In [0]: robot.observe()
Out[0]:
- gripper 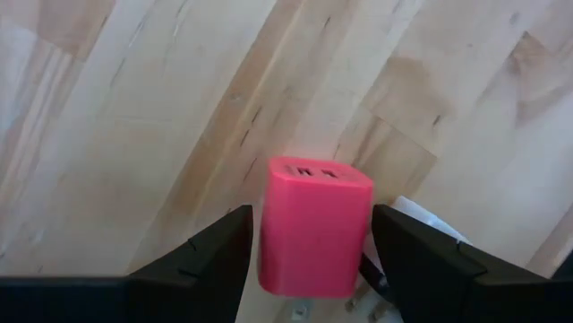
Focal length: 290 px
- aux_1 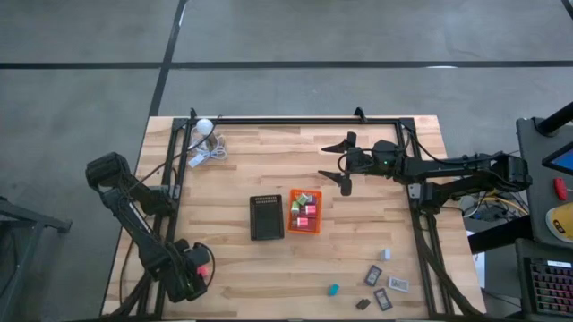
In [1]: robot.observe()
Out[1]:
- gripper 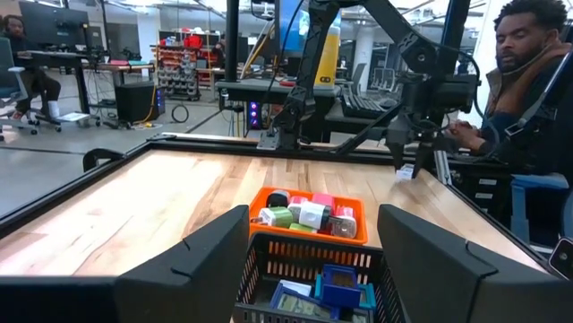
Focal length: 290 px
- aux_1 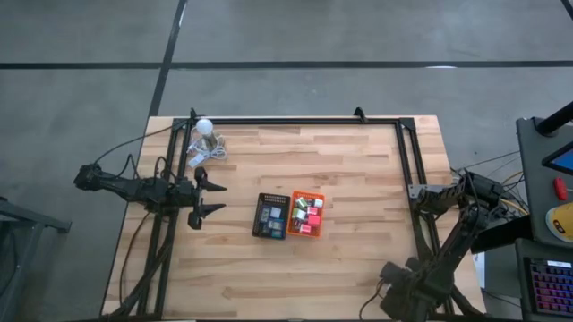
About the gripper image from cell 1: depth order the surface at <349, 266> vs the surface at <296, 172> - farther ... the surface at <296, 172>
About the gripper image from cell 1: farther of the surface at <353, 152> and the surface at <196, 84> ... the surface at <196, 84>
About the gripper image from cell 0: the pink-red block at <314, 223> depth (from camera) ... 0.09 m
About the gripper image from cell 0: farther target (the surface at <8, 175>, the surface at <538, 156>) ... the surface at <538, 156>
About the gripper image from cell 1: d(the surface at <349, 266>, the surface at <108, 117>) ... 4.49 m
